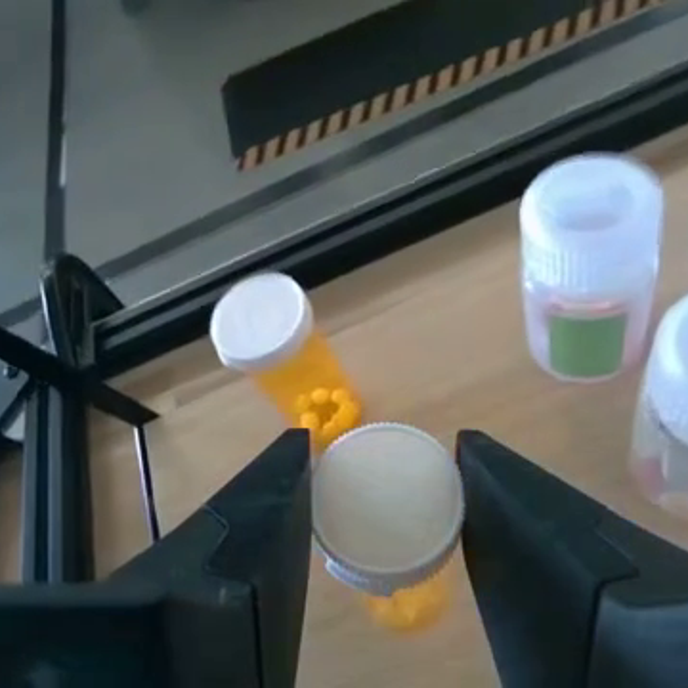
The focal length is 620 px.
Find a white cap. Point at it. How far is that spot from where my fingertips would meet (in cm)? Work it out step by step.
Where the fingertips would meet: pixel (385, 458), depth ≈ 11.0 cm
White cap: pixel (385, 480), depth ≈ 10.3 cm
Forward = object depth − fingertip depth = 10.3 − 11.0 = -0.7 cm
Right of the fingertips ≈ -0.1 cm
Down from the fingertips ≈ 0.3 cm
Straight-line distance = √(forward² + right² + down²) = √((-0.7)² + (-0.1)² + 0.3²) = 0.8 cm
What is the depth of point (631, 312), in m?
0.156
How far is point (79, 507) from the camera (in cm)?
25.3
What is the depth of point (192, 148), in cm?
187.3
